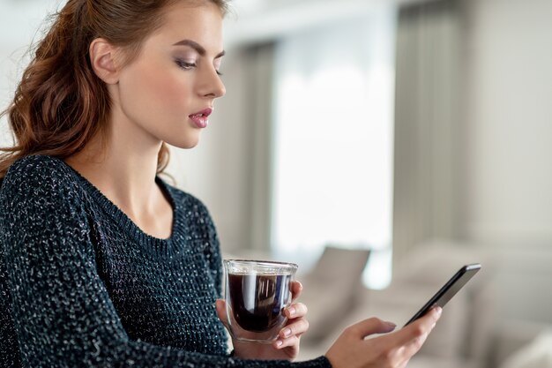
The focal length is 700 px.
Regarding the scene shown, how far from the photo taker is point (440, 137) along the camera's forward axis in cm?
567

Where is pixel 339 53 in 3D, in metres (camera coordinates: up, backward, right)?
(1.22, -6.54, 0.60)

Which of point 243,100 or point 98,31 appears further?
point 243,100

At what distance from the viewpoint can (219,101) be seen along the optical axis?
7.39 m

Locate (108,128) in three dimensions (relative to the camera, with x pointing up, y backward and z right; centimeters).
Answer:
(10, -126, -30)

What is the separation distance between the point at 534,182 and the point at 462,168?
1.88 ft

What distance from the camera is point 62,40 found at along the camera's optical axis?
1.29 m

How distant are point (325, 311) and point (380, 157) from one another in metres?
2.43

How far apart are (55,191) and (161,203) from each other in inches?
14.5

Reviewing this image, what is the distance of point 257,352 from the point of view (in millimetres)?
1198

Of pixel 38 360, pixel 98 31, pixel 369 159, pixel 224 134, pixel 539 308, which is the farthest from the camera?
pixel 224 134

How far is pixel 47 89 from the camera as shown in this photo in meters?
1.29

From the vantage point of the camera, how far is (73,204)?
3.53 feet

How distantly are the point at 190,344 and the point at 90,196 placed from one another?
0.31 m

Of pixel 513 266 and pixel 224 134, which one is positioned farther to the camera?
pixel 224 134

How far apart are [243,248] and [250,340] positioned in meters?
6.23

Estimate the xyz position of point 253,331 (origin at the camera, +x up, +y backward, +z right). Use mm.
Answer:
(-222, -1058, -34)

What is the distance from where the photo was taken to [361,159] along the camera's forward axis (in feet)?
20.7

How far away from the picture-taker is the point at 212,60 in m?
1.22

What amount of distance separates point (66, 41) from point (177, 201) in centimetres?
39

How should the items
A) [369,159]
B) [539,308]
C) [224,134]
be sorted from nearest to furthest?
[539,308] → [369,159] → [224,134]

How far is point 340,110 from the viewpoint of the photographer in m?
6.52

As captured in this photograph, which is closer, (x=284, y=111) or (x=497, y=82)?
(x=497, y=82)
